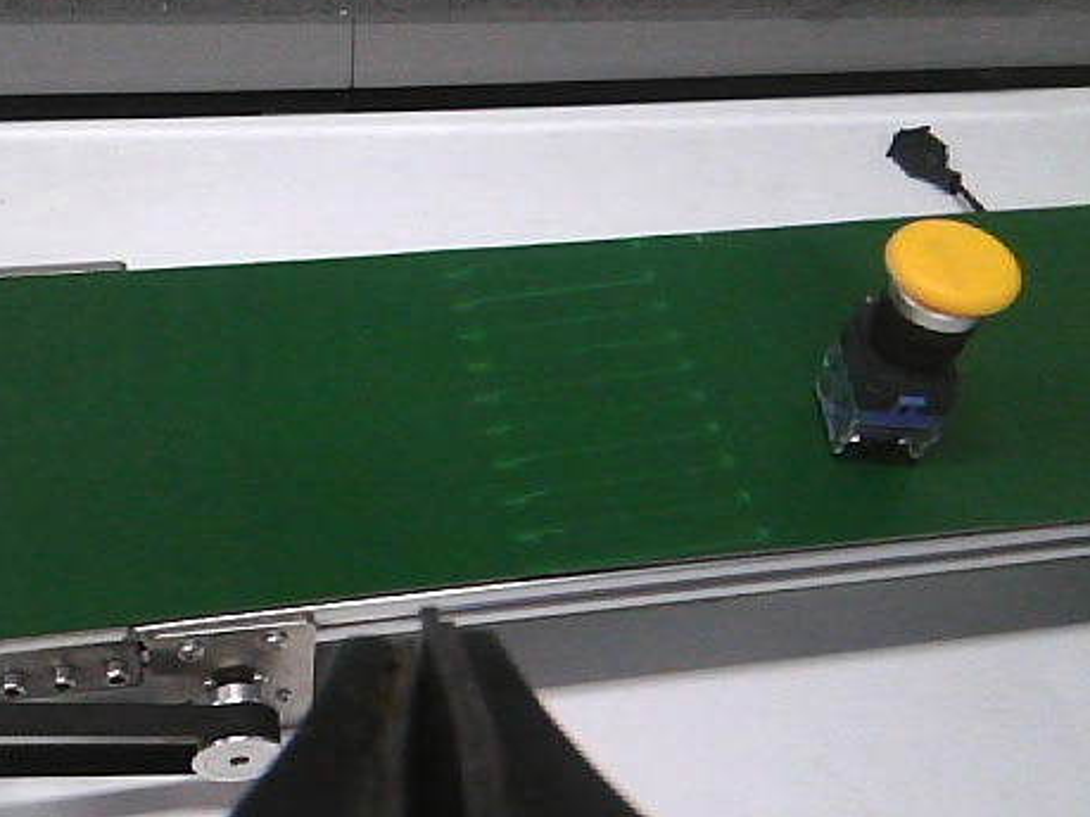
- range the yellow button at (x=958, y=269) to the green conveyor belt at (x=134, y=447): 10 in
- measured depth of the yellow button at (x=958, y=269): 14 in
